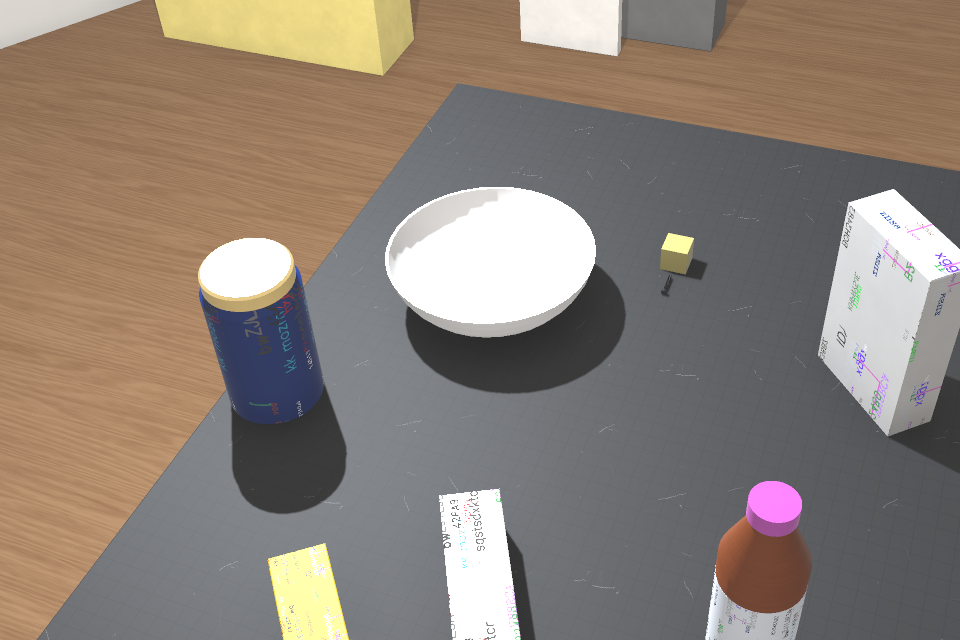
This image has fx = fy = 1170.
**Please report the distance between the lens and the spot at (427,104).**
About 119.0 inches.

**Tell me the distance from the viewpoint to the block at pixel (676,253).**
About 41.9 inches.

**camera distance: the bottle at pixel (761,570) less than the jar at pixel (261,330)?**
Yes.

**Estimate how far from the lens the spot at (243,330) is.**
About 35.0 inches.

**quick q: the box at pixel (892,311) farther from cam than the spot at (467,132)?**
No.

